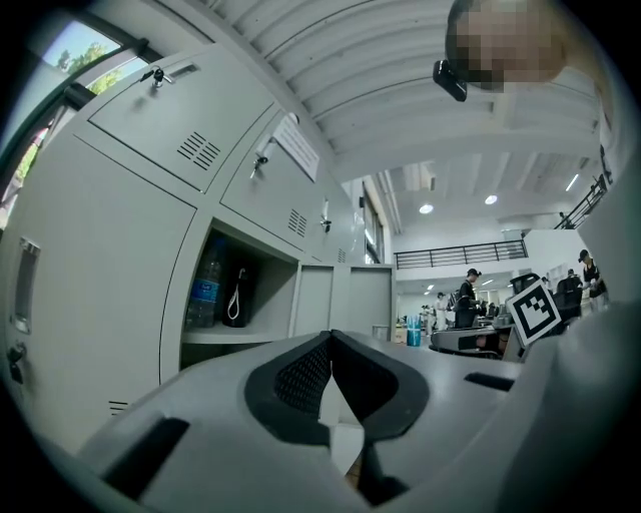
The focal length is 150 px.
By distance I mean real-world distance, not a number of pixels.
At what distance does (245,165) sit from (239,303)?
1.144ft

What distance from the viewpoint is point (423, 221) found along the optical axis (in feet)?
18.291

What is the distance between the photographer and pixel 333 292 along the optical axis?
1.217 feet

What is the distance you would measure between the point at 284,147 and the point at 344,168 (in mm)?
1331

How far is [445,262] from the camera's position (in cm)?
495.8

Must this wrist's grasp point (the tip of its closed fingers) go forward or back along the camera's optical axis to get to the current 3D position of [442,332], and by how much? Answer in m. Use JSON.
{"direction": "forward", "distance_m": 0.087}

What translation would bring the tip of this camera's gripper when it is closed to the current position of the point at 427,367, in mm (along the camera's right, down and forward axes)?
(41, 0, -55)

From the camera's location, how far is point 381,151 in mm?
1284

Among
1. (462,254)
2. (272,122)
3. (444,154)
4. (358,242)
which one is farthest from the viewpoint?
(462,254)

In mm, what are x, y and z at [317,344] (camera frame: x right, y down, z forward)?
(-4, 55, 87)

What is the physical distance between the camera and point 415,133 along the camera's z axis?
3.545ft

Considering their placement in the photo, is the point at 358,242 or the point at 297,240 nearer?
the point at 297,240

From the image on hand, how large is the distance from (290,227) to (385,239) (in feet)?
18.996

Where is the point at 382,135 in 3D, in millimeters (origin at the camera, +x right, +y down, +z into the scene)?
(602, -1262, 1271)

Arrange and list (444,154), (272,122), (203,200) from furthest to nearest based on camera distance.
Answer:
(444,154) → (272,122) → (203,200)

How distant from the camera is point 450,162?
2.990 metres

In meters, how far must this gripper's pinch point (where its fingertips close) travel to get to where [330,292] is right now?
0.269

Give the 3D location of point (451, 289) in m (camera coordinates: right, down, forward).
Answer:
(5.028, 1.277, 4.904)

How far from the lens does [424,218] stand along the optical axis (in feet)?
17.965

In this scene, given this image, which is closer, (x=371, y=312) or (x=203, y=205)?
(x=203, y=205)

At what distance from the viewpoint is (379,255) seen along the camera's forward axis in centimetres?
483.7

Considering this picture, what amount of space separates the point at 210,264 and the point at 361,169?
1.652m

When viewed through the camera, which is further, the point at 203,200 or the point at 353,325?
the point at 353,325

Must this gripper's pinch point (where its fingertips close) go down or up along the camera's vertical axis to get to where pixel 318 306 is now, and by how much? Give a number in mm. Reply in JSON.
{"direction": "down", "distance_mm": 72}

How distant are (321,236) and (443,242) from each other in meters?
6.505

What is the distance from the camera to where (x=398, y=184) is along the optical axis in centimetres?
423.7

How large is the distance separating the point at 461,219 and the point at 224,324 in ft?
24.347
